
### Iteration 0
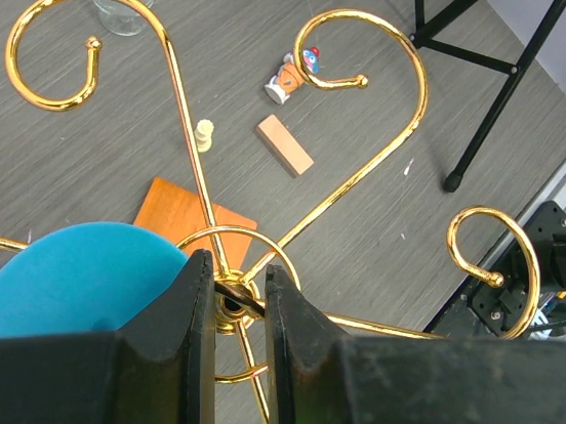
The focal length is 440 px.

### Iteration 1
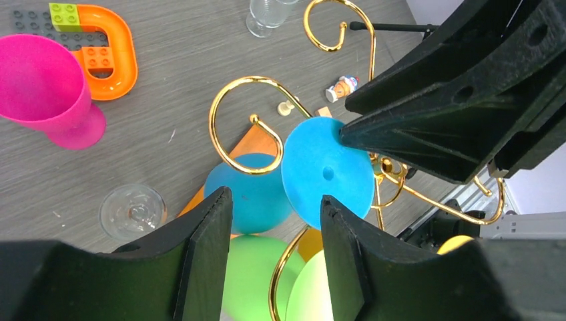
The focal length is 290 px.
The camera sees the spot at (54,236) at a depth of 38.5 centimetres.
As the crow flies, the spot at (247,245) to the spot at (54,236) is 31.4 centimetres.
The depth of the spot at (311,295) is 14.8 centimetres.
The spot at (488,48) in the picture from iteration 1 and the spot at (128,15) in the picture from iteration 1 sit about 50.9 centimetres from each other.
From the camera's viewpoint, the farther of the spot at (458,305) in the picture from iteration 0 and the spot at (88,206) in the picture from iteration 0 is the spot at (458,305) in the picture from iteration 0.
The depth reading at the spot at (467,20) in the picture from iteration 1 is 14.4 centimetres.
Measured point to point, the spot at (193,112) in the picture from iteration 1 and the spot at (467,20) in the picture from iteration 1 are 41.7 centimetres apart.
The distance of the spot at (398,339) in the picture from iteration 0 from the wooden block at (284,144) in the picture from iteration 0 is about 48.6 centimetres.
